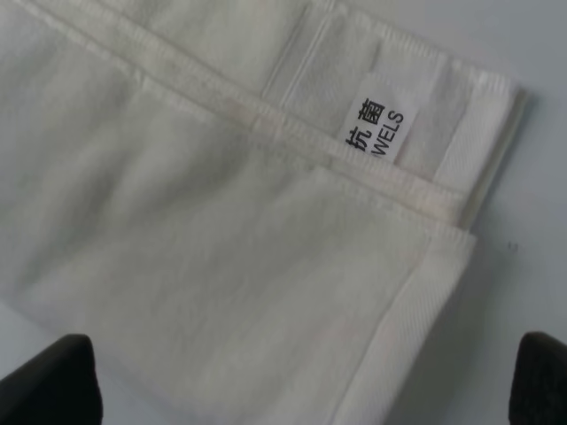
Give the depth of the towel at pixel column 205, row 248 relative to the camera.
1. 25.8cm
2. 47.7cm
1. 25.8cm
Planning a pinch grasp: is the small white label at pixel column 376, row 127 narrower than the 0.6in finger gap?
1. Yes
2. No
2. No
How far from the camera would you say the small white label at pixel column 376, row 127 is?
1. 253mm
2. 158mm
1. 253mm
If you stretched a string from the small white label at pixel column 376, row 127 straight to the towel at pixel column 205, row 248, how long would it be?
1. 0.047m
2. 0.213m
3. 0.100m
3. 0.100m
